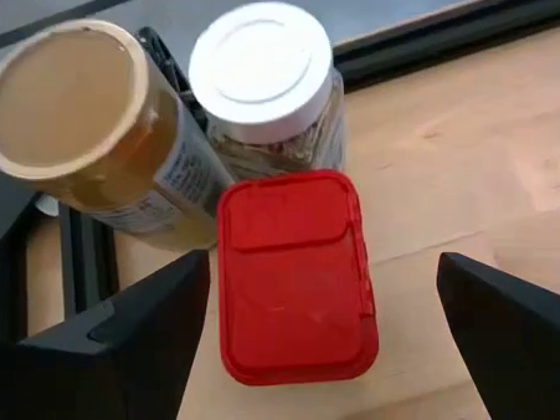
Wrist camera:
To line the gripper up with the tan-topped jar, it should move 2.8 inches to the left and 1.4 inches up.
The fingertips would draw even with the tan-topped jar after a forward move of 1.1 inches.
